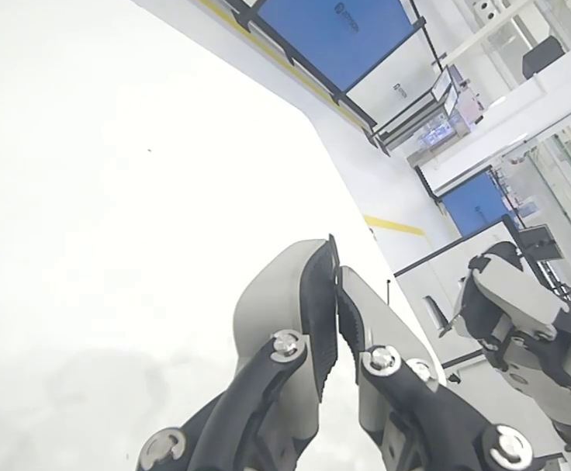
Quick one: depth of point (282, 246)? -> ~40.0 centimeters
how far away is point (139, 379) from the camera in this shot -> ~21.1 centimeters
What's the camera's distance to point (205, 2)? -> ~220.4 centimeters
Next, the distance between point (506, 56) and point (481, 74). -> ~34.9 centimeters
